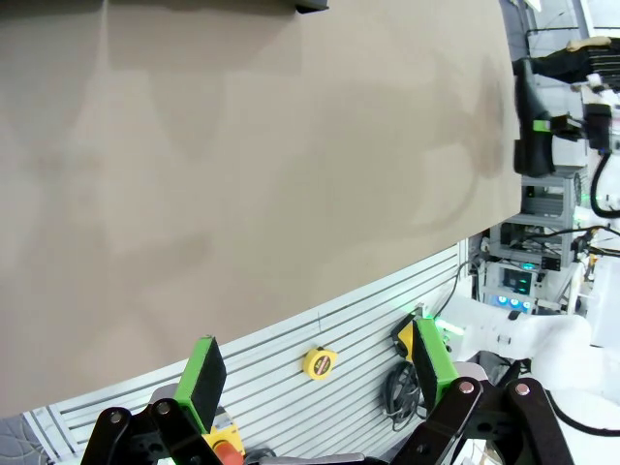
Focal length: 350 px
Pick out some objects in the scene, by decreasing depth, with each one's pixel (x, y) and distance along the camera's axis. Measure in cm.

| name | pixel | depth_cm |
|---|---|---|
| coiled black cable | [401, 388] | 78.2 |
| yellow tape measure | [319, 362] | 62.8 |

